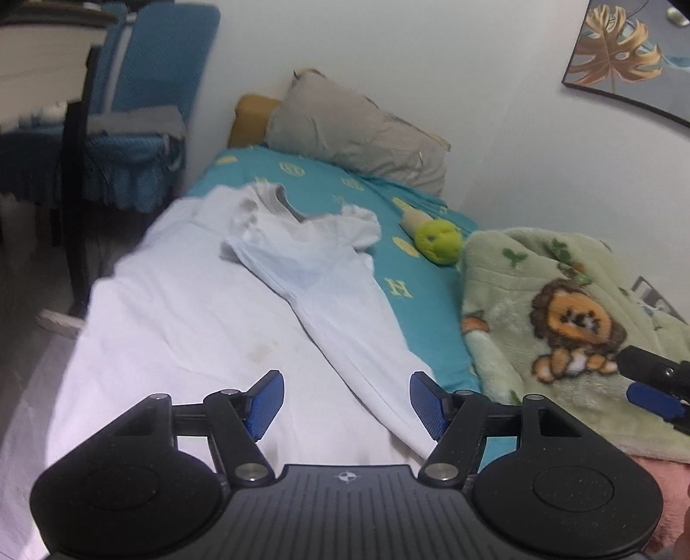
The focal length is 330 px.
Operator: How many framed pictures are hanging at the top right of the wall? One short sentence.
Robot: There is one picture hanging there.
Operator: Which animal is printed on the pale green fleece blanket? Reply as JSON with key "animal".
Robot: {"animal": "lion"}
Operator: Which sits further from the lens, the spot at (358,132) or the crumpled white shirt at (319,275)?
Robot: spot at (358,132)
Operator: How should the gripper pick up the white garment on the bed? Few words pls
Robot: Pinch a raised fold, lift slowly
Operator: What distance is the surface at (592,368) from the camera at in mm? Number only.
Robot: 334
